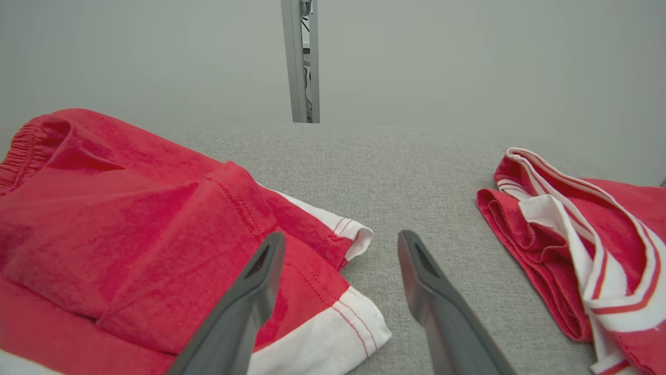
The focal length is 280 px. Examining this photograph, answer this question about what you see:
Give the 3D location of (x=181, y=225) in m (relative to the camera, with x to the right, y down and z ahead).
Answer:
(-0.074, 0.019, 0.137)

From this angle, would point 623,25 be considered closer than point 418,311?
No

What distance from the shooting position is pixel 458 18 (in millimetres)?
574

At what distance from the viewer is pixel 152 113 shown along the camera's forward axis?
27.53 inches

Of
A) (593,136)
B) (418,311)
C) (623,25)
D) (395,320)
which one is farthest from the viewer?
(593,136)

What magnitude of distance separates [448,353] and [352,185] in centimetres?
19.5

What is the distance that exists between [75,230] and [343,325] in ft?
0.431

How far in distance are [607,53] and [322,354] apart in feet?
2.682

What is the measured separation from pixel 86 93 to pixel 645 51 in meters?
1.247

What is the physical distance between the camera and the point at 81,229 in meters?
0.127

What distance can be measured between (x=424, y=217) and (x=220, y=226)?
15.0 centimetres

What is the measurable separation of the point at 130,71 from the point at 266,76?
307 millimetres

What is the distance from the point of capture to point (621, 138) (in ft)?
2.195

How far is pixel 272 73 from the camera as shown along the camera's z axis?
0.643 m

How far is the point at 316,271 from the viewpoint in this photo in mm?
146

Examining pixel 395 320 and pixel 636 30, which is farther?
pixel 636 30

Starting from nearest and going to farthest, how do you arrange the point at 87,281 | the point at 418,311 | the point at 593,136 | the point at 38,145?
the point at 418,311 < the point at 87,281 < the point at 38,145 < the point at 593,136

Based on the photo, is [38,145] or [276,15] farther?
[276,15]

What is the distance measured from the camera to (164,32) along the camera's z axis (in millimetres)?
605

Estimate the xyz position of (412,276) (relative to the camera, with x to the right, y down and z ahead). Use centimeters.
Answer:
(2.4, 2.7, 8.3)

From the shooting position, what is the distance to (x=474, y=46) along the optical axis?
0.596 meters

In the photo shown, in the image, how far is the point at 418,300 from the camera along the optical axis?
0.079 m

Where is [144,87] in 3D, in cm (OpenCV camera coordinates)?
(-43.5, -22.9, 66.7)
